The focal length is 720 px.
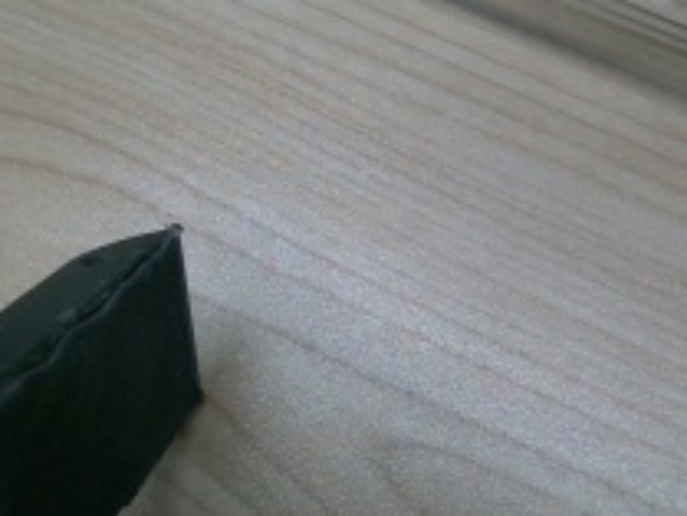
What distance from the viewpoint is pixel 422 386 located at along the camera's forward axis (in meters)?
0.097

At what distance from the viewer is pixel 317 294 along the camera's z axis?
0.345ft

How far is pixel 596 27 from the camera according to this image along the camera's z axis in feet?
0.378

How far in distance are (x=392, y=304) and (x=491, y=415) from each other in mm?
21

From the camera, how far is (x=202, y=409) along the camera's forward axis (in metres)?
0.101

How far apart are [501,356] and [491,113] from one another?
0.040 metres

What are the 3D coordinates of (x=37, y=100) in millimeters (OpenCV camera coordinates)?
(-49, -26, 127)

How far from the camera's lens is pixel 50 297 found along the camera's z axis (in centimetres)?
7.2

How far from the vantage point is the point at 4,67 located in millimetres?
131

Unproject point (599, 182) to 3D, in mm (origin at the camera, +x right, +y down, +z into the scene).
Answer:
(39, -11, 104)

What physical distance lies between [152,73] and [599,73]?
0.075 metres

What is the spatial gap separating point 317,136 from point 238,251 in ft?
0.073

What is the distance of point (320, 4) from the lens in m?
0.126

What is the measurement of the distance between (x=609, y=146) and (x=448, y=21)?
3.6 centimetres

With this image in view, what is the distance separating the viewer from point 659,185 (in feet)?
0.335

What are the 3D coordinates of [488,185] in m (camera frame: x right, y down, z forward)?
(0.022, -0.011, 0.107)

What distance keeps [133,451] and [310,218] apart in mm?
44

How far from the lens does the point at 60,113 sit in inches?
4.93
